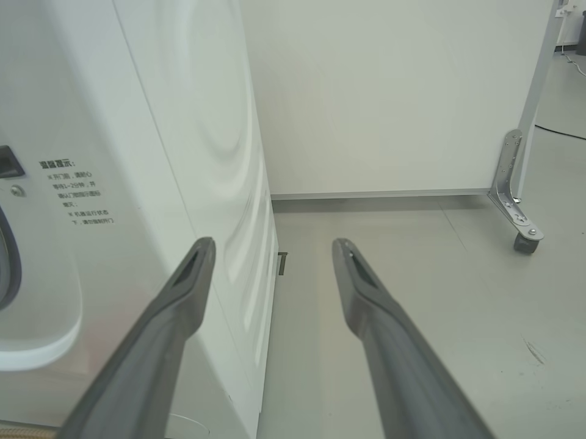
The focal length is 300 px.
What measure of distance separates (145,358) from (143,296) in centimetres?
17.6

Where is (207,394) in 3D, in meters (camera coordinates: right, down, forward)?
(-0.090, 0.186, 0.310)

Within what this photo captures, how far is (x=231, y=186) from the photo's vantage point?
0.351 meters

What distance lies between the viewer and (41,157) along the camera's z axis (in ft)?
0.484

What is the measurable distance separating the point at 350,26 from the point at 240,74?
295 millimetres

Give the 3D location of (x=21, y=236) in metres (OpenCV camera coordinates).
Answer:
(-0.208, 0.013, 0.207)

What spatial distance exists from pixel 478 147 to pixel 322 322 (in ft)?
1.753

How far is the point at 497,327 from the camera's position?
0.563 meters

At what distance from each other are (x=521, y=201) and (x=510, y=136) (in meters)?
0.250

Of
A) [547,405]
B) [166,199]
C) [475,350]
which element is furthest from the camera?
[475,350]

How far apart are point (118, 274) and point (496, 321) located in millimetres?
630

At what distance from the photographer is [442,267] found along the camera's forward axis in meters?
0.692

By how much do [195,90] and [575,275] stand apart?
78.9 centimetres

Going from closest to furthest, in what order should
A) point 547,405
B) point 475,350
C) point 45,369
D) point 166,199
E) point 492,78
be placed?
1. point 166,199
2. point 45,369
3. point 547,405
4. point 475,350
5. point 492,78

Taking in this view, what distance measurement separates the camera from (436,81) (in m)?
0.641

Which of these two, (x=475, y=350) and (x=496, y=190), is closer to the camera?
(x=475, y=350)

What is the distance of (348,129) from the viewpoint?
716 millimetres

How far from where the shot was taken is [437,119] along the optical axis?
693mm

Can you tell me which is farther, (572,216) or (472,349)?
(572,216)

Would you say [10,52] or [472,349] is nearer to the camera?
[10,52]

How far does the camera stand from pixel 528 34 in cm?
58.0

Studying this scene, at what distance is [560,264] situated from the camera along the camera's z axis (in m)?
0.669

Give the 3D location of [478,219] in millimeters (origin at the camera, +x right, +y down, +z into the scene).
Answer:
(470, -1, 814)
